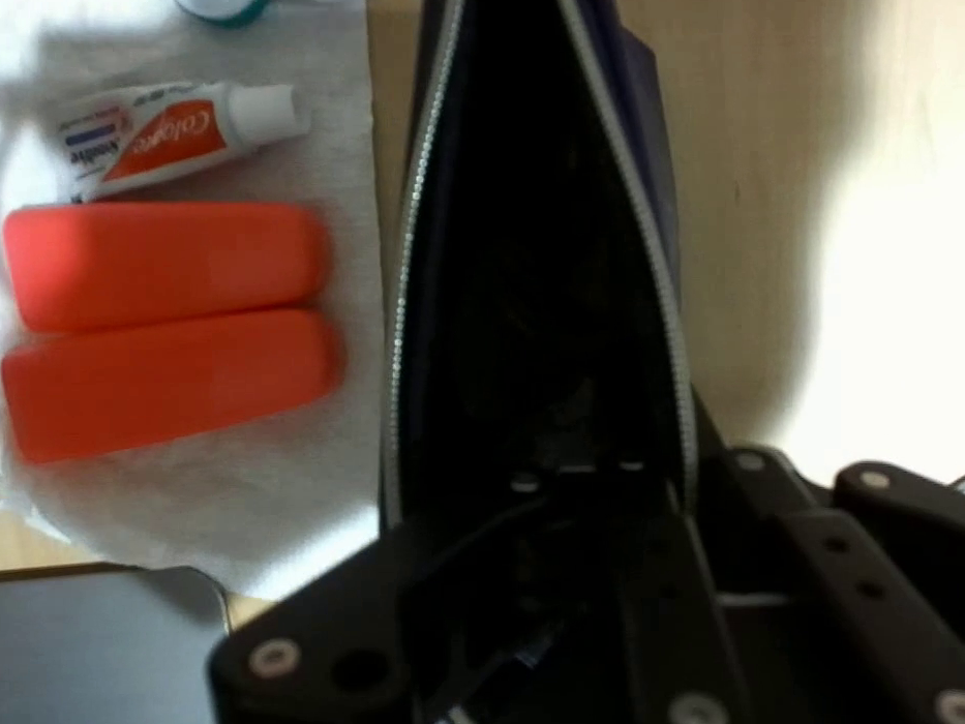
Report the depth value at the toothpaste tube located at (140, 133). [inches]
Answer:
Approx. 10.0 inches.
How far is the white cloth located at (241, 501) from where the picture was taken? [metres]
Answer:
Approx. 0.276 metres.
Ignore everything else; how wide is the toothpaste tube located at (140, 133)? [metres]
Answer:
Approx. 0.030 metres.
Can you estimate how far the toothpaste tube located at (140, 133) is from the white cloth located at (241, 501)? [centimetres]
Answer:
Approx. 13.1 centimetres.
